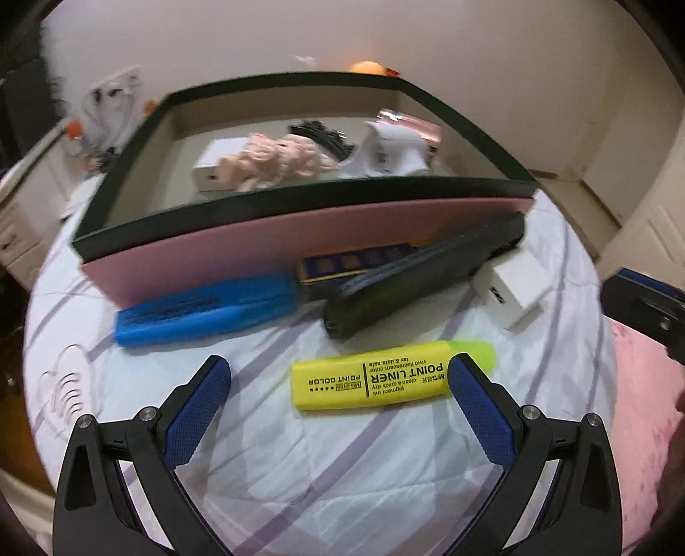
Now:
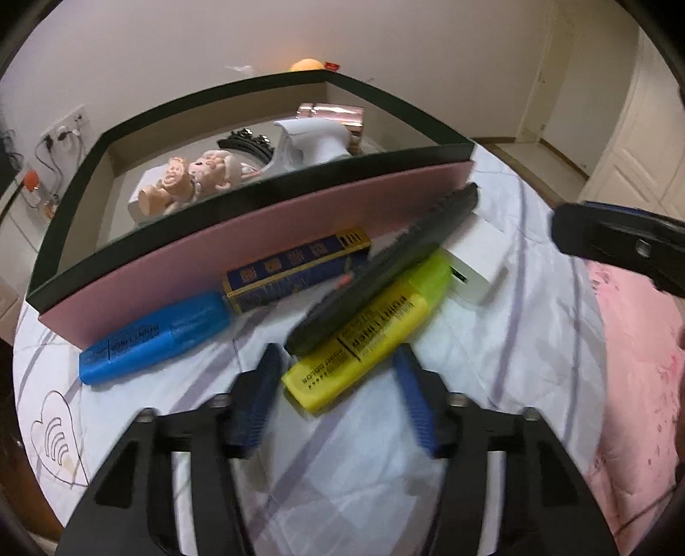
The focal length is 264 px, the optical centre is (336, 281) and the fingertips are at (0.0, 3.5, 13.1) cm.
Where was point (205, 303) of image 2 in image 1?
[274, 284]
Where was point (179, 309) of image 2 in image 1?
[244, 285]
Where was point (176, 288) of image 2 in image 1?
[247, 264]
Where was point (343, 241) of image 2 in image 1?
[415, 250]
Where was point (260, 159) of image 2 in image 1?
[334, 153]
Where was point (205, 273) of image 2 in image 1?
[277, 256]
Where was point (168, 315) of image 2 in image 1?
[231, 290]
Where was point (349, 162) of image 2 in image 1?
[436, 179]
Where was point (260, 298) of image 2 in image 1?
[330, 291]
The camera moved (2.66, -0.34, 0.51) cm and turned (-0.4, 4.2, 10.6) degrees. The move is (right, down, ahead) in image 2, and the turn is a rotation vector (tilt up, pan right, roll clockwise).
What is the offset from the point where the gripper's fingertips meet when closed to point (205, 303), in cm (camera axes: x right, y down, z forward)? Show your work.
Match in image 1: (274, 284)
Lens distortion: too large to triangulate
Depth by eye: about 11.9 cm
Right of the camera: about -6.5 cm
Down from the camera: about 1.0 cm
Offset = (right, down, depth) - fingertips = (-6.5, 1.0, 11.9) - (0.0, 3.5, 13.1) = (-6.5, -2.5, -1.2) cm
Is that point where the fingertips would close? no
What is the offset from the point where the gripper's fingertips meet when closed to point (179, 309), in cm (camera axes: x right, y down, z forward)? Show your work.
Match in image 1: (244, 285)
Lens distortion: too large to triangulate
Depth by eye: about 11.6 cm
Right of the camera: about -7.9 cm
Down from the camera: about 1.4 cm
Offset = (right, down, depth) - fingertips = (-7.9, 1.4, 11.6) - (0.0, 3.5, 13.1) = (-7.9, -2.1, -1.5) cm
Is that point where the fingertips would close? no
